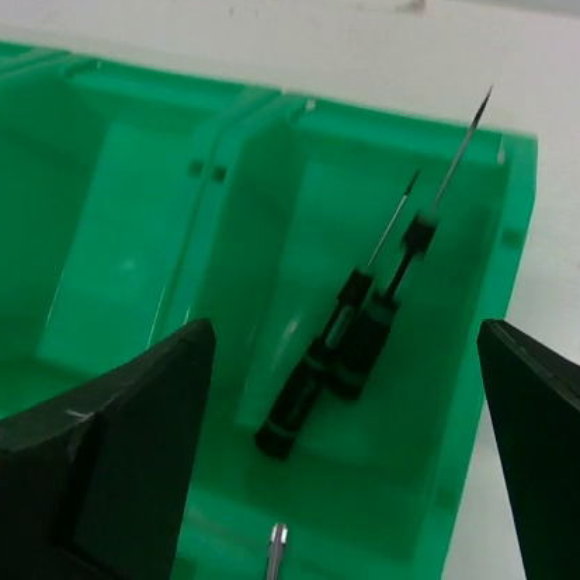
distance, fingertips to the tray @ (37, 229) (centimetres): 20.7
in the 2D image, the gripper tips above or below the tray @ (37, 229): below
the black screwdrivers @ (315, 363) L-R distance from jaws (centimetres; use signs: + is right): -1.5
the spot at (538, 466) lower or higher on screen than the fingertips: lower
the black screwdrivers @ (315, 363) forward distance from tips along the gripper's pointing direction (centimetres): 4.7
